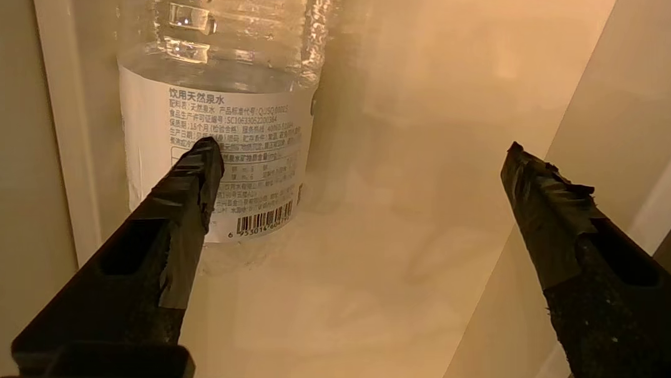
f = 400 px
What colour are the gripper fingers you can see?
The gripper fingers are black.
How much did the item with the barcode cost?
I can't tell its price from the photo.
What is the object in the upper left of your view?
It is a clear plastic water bottle.
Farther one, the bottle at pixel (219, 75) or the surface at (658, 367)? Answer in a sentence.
The bottle at pixel (219, 75) is further away.
